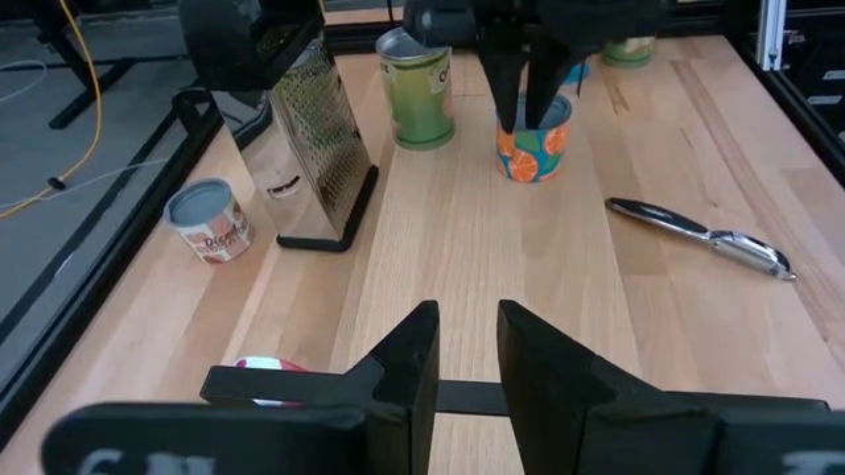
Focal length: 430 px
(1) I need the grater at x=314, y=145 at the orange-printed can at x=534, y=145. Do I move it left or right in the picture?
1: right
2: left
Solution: 1
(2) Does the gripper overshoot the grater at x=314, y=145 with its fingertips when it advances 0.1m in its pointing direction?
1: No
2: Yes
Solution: 1
